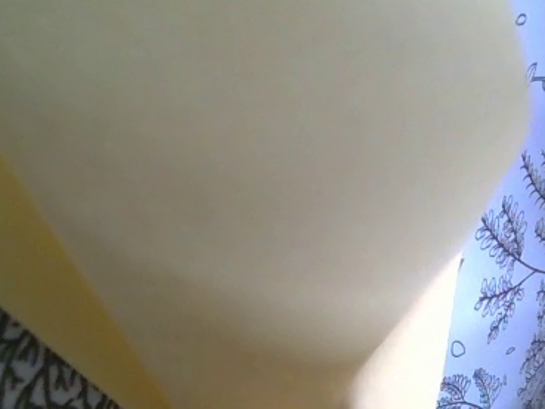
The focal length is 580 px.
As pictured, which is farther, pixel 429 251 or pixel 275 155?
pixel 429 251

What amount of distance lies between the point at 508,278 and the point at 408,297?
4.2 centimetres

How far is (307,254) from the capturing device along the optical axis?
0.079 metres

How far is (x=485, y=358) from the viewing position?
12.7 cm

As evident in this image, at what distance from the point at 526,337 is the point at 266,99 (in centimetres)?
11.0

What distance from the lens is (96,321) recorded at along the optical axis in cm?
6.0

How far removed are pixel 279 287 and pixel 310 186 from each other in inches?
0.55

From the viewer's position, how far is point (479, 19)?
0.322 ft

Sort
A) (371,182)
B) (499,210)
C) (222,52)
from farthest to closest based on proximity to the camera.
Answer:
(499,210) > (371,182) > (222,52)

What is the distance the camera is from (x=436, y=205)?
99 mm

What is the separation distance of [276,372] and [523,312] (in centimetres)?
8.6

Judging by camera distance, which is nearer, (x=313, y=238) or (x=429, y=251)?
(x=313, y=238)

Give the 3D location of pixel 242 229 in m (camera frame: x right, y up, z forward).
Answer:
(-0.003, -0.003, 0.070)

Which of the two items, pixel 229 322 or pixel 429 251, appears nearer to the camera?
pixel 229 322

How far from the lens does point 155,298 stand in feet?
0.209

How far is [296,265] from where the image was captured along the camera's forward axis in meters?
0.077

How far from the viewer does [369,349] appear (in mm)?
93

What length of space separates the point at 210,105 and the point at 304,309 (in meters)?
0.032

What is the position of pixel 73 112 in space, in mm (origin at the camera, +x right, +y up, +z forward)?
(-18, 8, 55)

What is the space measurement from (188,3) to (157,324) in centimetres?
3.4

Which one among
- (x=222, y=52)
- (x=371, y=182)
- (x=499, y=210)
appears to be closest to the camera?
(x=222, y=52)

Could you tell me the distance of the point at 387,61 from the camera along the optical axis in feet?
0.274

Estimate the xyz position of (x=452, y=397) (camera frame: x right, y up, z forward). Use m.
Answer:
(0.039, -0.042, 0.119)
